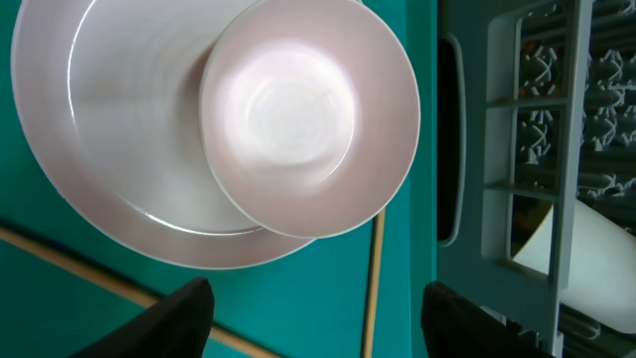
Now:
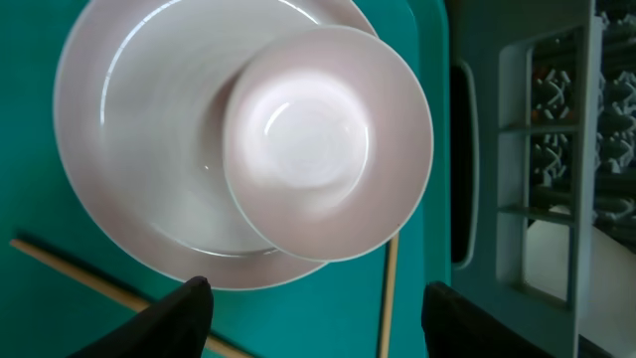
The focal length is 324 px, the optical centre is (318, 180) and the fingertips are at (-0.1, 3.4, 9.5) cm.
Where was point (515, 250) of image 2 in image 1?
[500, 225]
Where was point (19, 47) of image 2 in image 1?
out of view
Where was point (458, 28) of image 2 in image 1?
out of view
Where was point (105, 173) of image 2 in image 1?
[87, 166]
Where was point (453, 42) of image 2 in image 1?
[441, 13]
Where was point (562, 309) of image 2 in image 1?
[545, 283]
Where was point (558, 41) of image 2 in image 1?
[547, 15]
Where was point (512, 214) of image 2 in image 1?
[498, 190]
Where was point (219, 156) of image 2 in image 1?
[199, 139]
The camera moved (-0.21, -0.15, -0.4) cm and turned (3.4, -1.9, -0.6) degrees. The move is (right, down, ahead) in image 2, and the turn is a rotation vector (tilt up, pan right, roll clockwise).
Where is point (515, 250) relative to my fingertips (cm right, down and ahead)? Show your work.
Match in image 1: (500, 225)
Lens distortion: small
Without the rotation = (500, 225) rotated by (-3.4, 1.9, 0.6) degrees = (516, 248)
Disparity in y = 248 − 250 = -2 px, too small to triangulate
Depth ≈ 21.0 cm
Right of the camera = (x − centre x) × depth / focal length = (515 − 318) × 21.0 / 324 = 12.8 cm
Down from the camera = (y − centre y) × depth / focal length = (250 − 180) × 21.0 / 324 = 4.5 cm
Offset = (right, down, depth) − fingertips = (12.8, 4.5, 21.0) − (-0.1, 3.4, 9.5) = (12.9, 1.1, 11.5) cm
Between the fingers? no
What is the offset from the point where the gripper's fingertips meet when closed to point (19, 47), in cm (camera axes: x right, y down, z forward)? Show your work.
Match in image 1: out of view, so can't triangulate
Depth ≈ 15.4 cm
Right of the camera ≈ -14.4 cm
Down from the camera ≈ -6.4 cm
Offset = (right, down, depth) − fingertips = (-14.4, -6.4, 15.4) − (-0.1, 3.4, 9.5) = (-14.3, -9.8, 5.9) cm
Between the fingers? no
